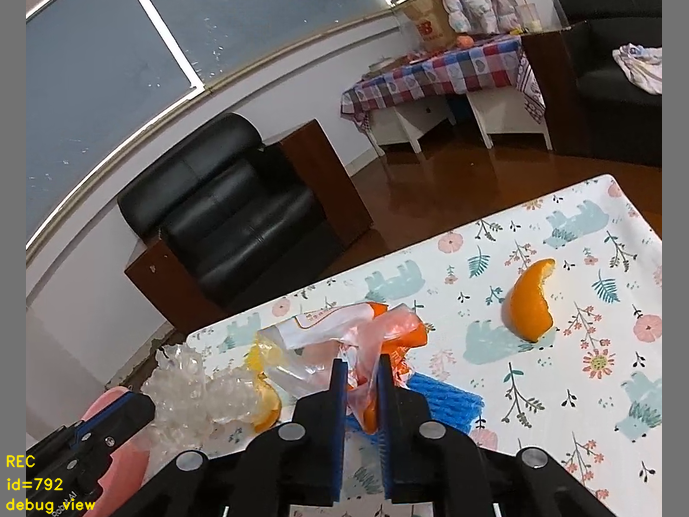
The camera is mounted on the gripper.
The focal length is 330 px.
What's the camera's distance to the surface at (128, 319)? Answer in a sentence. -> In camera coordinates, the surface at (128, 319) has a depth of 1.63 meters.
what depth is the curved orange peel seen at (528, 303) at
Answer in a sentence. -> The distance between the lens and the curved orange peel seen at (528, 303) is 0.18 meters.
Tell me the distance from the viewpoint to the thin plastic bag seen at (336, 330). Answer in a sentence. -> The distance between the lens and the thin plastic bag seen at (336, 330) is 0.14 meters.
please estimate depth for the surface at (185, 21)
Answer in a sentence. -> The surface at (185, 21) has a depth from the camera of 1.39 meters.
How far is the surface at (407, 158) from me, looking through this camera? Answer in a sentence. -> From where the picture was taken, the surface at (407, 158) is about 1.97 meters away.
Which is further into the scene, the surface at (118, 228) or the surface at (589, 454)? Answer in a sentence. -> Of the surface at (118, 228) and the surface at (589, 454), the more distant from the viewpoint is the surface at (118, 228).
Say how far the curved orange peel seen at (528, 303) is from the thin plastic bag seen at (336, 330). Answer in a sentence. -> distance from the curved orange peel seen at (528, 303) to the thin plastic bag seen at (336, 330) is roughly 0.13 meters
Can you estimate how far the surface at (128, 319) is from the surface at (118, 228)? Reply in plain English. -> Straight-line distance, the surface at (118, 228) to the surface at (128, 319): 0.53 meters.
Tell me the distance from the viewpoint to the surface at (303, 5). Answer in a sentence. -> From where the picture was taken, the surface at (303, 5) is about 1.73 meters away.
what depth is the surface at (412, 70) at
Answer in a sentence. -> The camera is separated from the surface at (412, 70) by 1.49 meters.
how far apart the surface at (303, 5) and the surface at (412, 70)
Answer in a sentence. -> A straight line from the surface at (303, 5) to the surface at (412, 70) would be 0.97 meters long.
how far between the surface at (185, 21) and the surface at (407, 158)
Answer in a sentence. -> The surface at (185, 21) and the surface at (407, 158) sit about 1.61 meters from each other.
